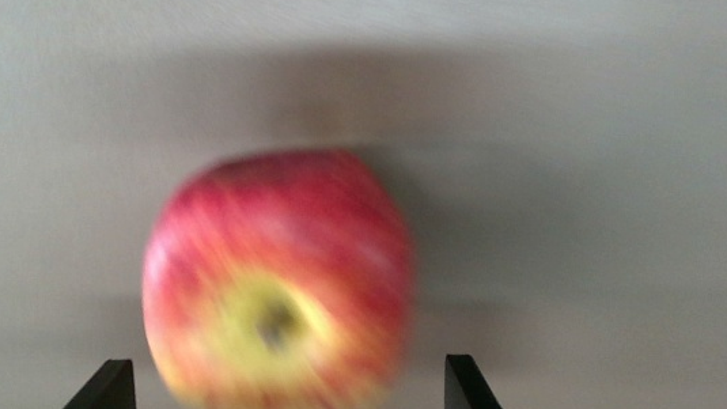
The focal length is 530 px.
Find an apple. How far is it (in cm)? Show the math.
Location: (277, 286)
Endpoints: (143, 296), (411, 296)
Size in the image = 411 - 143 = 268 px
Physical size ≈ 6.2 cm
Distance = focal length · physical size / size in the image = 530 · 6.2 / 268 = 12.3 cm
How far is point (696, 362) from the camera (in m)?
0.176
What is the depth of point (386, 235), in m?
0.120
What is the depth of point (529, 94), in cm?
15.7
